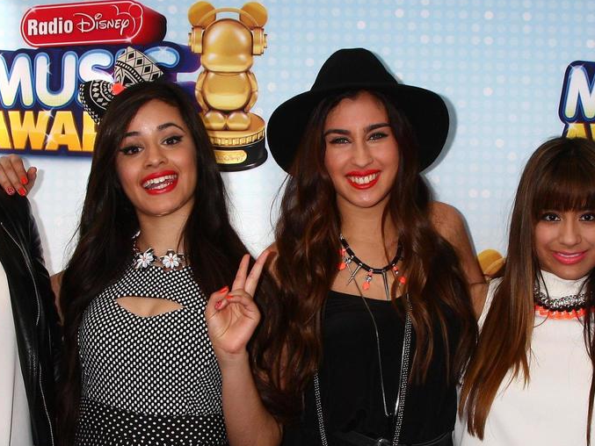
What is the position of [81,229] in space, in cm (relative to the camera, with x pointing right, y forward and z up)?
(-58, 257, -2)

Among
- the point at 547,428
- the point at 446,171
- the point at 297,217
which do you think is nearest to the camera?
the point at 547,428

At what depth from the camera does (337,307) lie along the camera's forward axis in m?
2.44

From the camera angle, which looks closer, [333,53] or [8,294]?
[8,294]

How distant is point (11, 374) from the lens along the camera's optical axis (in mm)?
2376

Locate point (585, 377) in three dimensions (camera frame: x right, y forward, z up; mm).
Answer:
(710, 2220, -382)

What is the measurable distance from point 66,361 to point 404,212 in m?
1.00

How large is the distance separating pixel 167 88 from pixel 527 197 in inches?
38.7

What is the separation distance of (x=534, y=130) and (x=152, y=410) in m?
1.65

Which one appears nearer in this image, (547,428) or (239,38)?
(547,428)

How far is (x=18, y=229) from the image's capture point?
2549mm

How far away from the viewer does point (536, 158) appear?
2368 millimetres

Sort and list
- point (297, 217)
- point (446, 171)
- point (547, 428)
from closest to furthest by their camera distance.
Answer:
point (547, 428), point (297, 217), point (446, 171)

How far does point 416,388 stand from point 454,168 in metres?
1.04

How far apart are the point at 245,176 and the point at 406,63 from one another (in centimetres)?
69

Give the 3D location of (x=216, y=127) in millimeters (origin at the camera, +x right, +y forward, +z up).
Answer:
(-278, 3276, 329)

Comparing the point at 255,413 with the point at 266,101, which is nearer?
the point at 255,413

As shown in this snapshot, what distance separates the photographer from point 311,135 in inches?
103

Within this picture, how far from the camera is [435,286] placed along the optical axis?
2.47 meters

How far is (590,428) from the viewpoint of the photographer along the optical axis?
7.11 ft

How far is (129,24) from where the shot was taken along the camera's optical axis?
3301 millimetres

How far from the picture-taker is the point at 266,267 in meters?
2.55

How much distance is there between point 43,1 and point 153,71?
3.05ft
